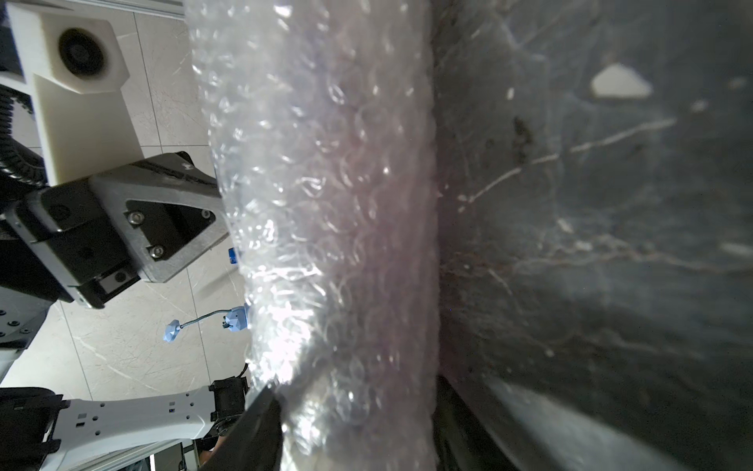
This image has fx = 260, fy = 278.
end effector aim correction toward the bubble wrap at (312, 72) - 1.2 cm left, 9.2 cm up.
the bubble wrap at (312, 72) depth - 5.7 cm.
